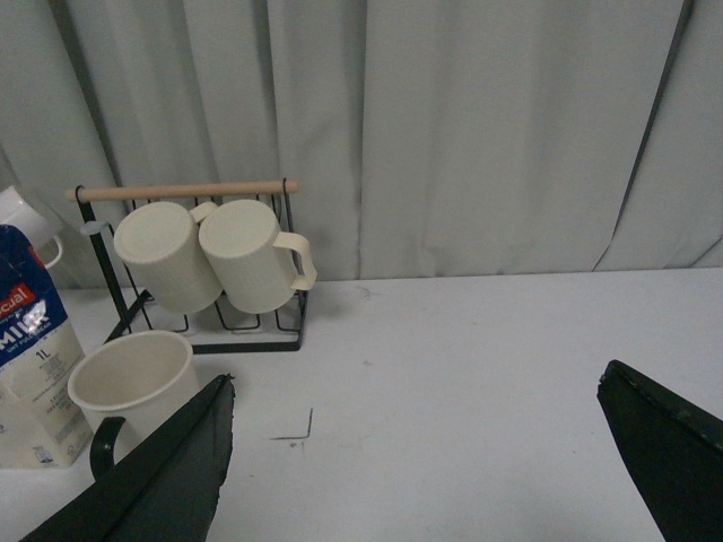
1. does the camera sit more than 85 centimetres from the cup near column 129, row 377
No.
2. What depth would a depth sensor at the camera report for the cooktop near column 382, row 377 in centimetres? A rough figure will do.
Can't see any cooktop.
